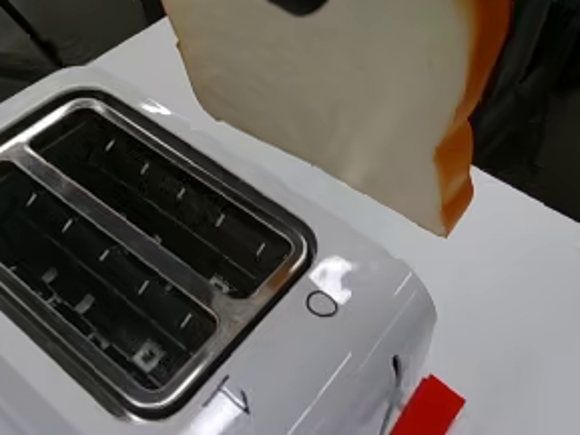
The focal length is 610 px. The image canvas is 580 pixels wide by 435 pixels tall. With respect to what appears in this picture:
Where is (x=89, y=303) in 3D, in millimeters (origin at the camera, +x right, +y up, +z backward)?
(-101, -44, -310)

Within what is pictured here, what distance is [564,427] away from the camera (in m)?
0.457

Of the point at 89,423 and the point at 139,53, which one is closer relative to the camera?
the point at 89,423

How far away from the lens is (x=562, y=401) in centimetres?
46.9

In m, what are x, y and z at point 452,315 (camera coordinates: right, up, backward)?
(0.136, -0.082, -0.511)

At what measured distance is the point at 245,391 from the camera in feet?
0.741

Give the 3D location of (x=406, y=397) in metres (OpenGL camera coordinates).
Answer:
(0.052, -0.081, -0.276)

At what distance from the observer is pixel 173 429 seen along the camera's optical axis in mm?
217

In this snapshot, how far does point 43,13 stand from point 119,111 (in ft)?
5.078

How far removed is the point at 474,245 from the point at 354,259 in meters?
0.325

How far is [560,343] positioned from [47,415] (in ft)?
1.351

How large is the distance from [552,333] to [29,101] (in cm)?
42.5

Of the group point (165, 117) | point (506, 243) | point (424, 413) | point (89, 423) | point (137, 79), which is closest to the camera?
point (89, 423)

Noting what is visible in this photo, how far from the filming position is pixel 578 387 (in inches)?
18.73

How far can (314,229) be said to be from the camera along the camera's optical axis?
10.64 inches

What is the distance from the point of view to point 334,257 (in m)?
0.262

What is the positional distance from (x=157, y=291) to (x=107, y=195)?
7.3 cm

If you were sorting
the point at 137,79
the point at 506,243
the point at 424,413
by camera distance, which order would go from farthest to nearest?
the point at 137,79
the point at 506,243
the point at 424,413

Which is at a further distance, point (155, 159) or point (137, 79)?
point (137, 79)

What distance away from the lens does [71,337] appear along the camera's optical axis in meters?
0.236

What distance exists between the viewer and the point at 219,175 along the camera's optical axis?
29.0 cm

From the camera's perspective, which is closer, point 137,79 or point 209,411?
point 209,411
